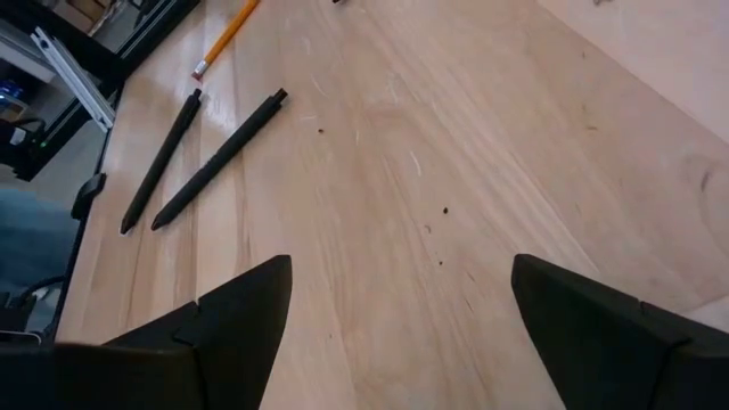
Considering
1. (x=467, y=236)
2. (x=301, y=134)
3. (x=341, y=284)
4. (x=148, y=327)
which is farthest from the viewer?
(x=301, y=134)

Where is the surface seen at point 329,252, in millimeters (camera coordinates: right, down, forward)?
(-17, 21, 174)

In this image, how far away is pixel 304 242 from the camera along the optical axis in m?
0.185

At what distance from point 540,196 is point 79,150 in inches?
25.14

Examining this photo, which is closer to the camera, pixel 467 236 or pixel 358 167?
pixel 467 236

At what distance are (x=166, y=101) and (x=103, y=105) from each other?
6.72 inches

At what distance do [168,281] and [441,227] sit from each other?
7.55 inches

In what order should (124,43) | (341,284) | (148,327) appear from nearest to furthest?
(148,327), (341,284), (124,43)

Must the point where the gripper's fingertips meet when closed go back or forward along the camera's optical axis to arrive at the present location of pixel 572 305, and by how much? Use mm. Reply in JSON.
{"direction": "back", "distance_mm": 30}

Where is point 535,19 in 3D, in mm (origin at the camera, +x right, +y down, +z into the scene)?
(76, -84, 163)

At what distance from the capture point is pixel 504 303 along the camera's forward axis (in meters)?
0.121

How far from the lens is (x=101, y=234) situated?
34.4 cm

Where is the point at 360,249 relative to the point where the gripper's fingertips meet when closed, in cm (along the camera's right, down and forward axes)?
(-1.3, 0.0, 5.5)

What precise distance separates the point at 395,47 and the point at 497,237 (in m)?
0.134

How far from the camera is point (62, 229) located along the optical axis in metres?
0.423

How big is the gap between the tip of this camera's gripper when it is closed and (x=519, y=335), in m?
0.044

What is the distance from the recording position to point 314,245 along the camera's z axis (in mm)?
181

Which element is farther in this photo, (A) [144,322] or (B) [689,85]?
(A) [144,322]

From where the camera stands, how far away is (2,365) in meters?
0.035

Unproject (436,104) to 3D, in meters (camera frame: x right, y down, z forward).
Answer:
(0.034, -0.049, 0.175)

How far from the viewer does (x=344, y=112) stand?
213 millimetres

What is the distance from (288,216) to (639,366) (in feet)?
0.543

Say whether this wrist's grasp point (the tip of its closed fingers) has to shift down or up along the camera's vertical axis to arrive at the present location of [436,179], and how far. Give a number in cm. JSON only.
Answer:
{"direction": "up", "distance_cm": 3.1}

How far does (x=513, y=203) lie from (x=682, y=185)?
0.157ft

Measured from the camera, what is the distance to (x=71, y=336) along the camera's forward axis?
0.953 ft

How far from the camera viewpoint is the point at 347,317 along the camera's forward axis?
0.153m

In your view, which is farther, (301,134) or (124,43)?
(124,43)
